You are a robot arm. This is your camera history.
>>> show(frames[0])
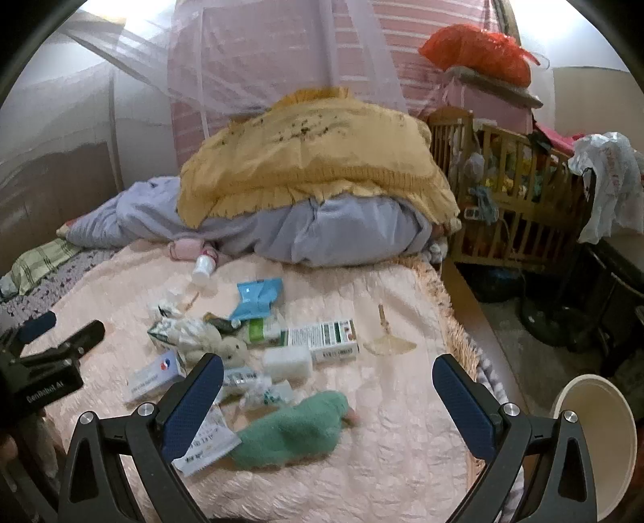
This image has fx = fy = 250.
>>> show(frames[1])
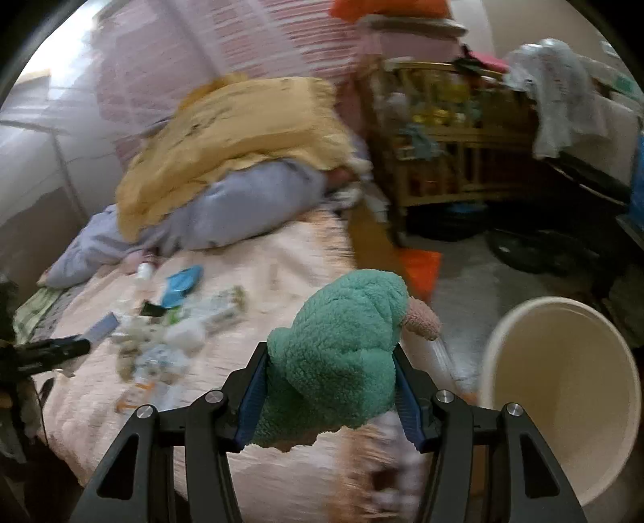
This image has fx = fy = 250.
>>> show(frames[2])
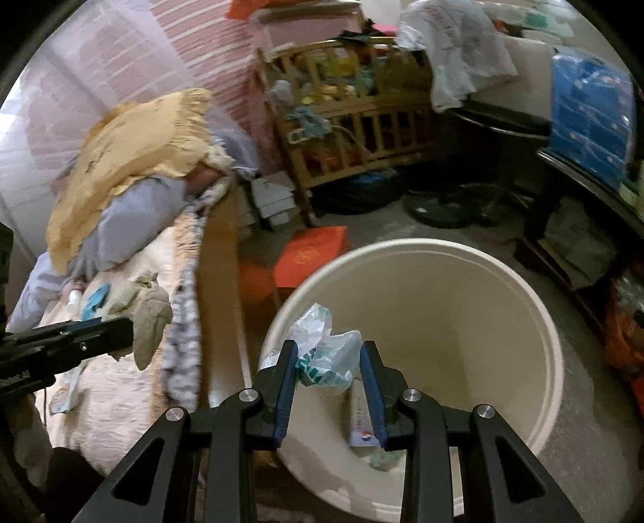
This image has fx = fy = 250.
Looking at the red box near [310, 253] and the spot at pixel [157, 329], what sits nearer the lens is the spot at pixel [157, 329].
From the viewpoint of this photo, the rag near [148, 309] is 12.1 centimeters away.
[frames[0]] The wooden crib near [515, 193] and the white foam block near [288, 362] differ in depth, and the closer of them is the white foam block.
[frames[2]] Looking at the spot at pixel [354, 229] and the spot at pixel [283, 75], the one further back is the spot at pixel [354, 229].
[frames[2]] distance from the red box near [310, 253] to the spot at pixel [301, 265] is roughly 6.1 centimeters
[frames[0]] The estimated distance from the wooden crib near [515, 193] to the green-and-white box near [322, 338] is 103.4 centimeters.
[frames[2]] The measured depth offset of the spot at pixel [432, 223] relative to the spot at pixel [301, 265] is 14.0 centimeters.
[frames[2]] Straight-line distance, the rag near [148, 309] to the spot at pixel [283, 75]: 96.2 centimeters.
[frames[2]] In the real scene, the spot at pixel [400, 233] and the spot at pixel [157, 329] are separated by 98.9 centimeters, point to point.
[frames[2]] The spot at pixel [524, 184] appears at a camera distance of 82.4 centimeters.
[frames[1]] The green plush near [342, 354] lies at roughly 9.0 centimeters from the camera.
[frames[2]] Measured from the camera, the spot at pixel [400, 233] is 98.6 centimeters away.
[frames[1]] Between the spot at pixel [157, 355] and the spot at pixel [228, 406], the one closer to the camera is the spot at pixel [228, 406].
